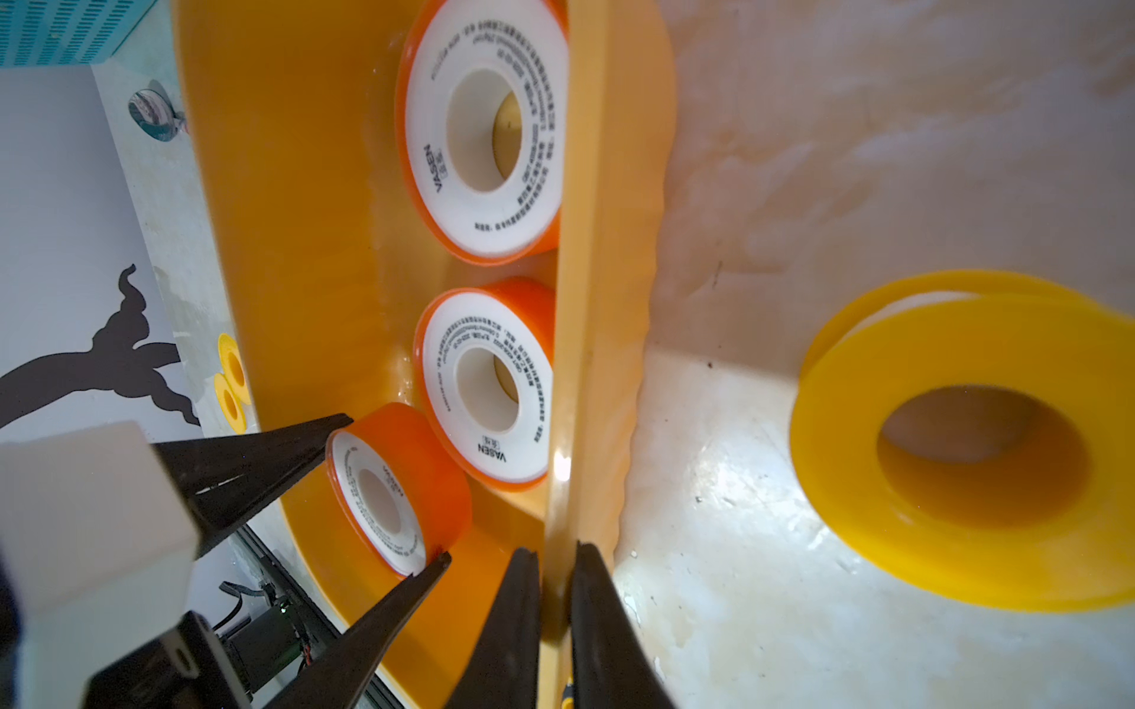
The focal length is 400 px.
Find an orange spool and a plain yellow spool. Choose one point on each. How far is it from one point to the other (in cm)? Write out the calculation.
Orange spool: pixel (399, 485), depth ≈ 15.2 cm
Plain yellow spool: pixel (1011, 530), depth ≈ 7.3 cm
Offset in the image plane ≈ 14.4 cm
Depth offset = 15.2 - 7.3 = 7.9 cm
Distance = √(offset in the image plane² + depth offset²) = √(14.4² + 7.9²) = 16.4 cm
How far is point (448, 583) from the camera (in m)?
0.19
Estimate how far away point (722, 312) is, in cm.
11.5
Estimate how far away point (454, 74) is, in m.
0.12
